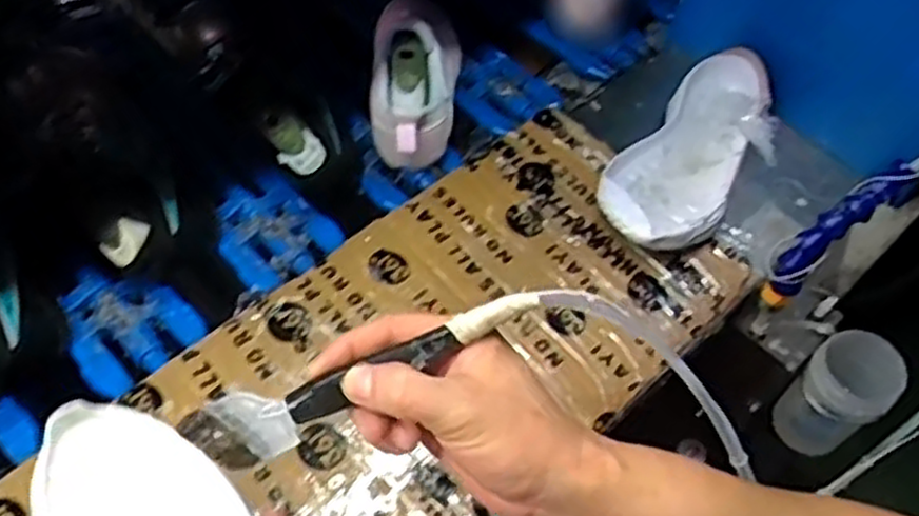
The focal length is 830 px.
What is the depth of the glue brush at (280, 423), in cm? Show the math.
Edge pixels: (177, 430), (541, 302)
Physical size across the view ≈ 18.2 cm
Size in pixels = √((541 − 177)² + (430 − 302)²) = 386 px
Distance = focal length × physical size / size in pixels = 830 × 18.2 / 386 = 39.1 cm
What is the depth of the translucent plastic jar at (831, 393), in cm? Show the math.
Edge pixels: (885, 339), (793, 449)
Physical size across the view ≈ 13.0 cm
Size in pixels = √((885 − 793)² + (449 − 339)²) = 143 px
Distance = focal length × physical size / size in pixels = 830 × 13.0 / 143 = 75.5 cm
